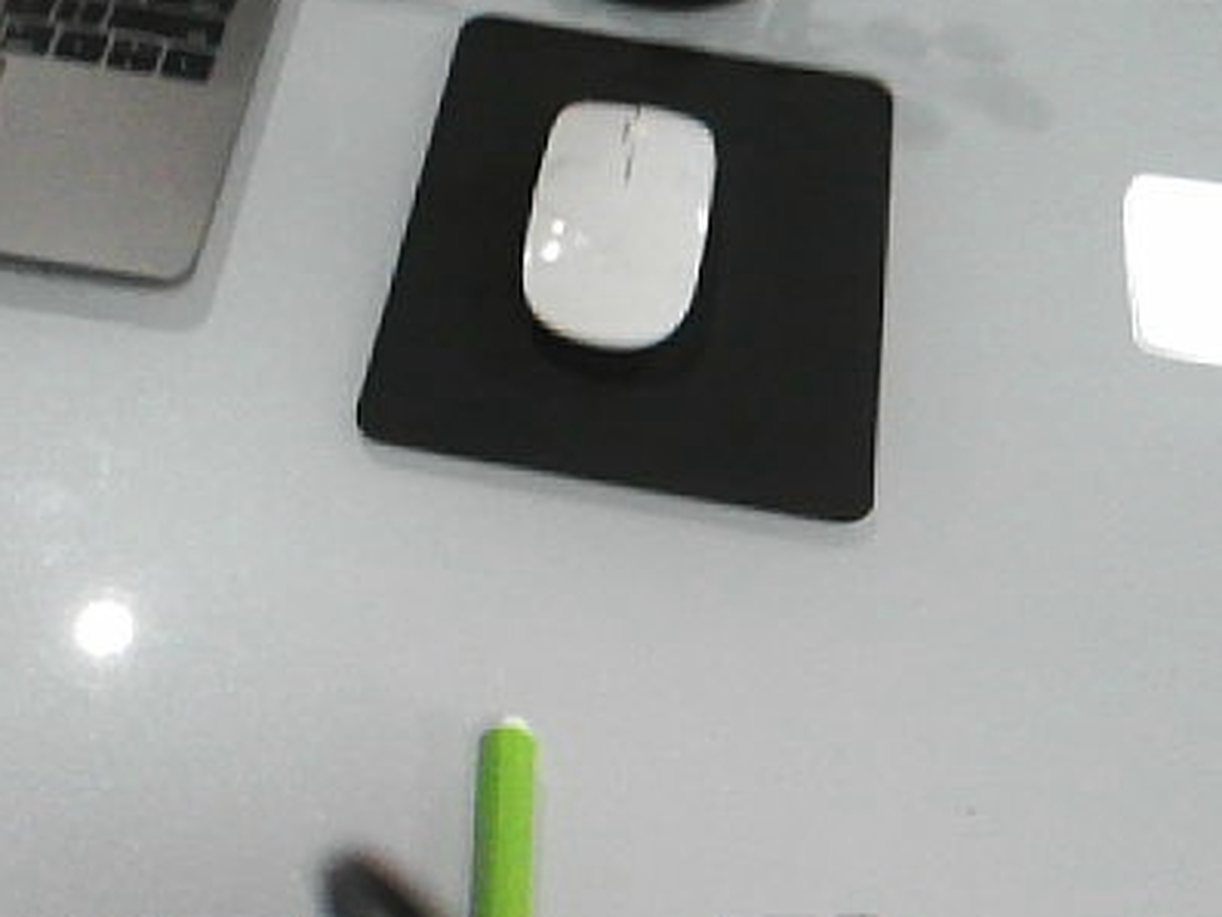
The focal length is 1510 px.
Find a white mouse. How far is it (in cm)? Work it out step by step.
Position in the image: (617, 235)
Edge pixels: (530, 210), (703, 240)
Size in pixels = sqrt((703 - 530)^2 + (240 - 210)^2) = 176 px
Physical size: about 5.7 cm
Depth = focal length * physical size / size in pixels = 1510 * 5.7 / 176 = 48.9 cm
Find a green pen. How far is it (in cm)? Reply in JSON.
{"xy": [506, 758], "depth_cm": 40.6}
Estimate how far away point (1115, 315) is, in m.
0.52
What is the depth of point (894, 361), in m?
0.50
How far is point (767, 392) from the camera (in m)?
0.49
